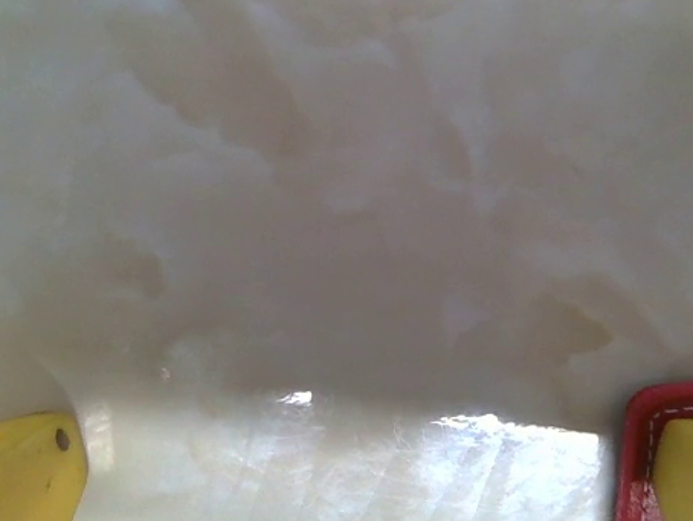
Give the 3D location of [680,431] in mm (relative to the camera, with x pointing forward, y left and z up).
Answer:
(89, -50, -25)

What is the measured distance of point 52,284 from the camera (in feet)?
0.291

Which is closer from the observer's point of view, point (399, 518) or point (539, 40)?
point (539, 40)

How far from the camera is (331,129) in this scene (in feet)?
0.272

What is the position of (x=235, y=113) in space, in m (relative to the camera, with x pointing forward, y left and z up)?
(0.082, 0.015, 0.020)

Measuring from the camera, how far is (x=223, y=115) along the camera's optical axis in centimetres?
8.2

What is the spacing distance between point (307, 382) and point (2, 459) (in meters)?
0.042

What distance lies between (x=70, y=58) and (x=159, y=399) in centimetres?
5.1

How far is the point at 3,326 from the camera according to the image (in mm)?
90

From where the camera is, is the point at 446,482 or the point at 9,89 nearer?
the point at 9,89

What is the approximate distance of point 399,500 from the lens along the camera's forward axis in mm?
103

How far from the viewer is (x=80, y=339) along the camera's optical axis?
0.091 metres

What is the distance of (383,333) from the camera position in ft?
0.305

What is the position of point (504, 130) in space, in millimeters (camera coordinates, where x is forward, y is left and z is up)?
(84, -22, 18)

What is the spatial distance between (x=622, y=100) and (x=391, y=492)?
72mm

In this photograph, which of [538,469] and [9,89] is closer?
[9,89]

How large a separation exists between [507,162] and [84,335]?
6.7cm

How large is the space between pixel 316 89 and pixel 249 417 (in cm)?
5.2

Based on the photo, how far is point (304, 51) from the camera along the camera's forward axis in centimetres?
8.0

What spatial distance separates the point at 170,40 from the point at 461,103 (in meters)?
0.040

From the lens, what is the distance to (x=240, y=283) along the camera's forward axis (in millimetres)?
90
